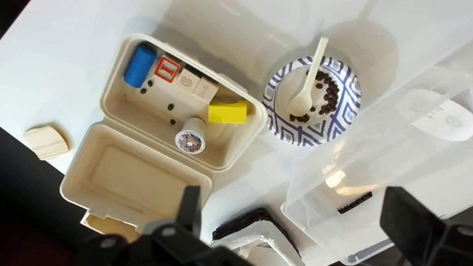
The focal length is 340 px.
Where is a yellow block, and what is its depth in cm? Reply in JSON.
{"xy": [228, 112], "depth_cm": 53.3}
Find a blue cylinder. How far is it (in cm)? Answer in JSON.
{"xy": [140, 65], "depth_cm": 50.5}
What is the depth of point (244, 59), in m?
0.518
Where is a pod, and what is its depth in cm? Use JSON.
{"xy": [191, 137], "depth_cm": 54.3}
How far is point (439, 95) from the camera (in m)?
0.432
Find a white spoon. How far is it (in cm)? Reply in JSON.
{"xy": [309, 85], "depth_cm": 50.8}
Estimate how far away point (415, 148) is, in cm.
59.3
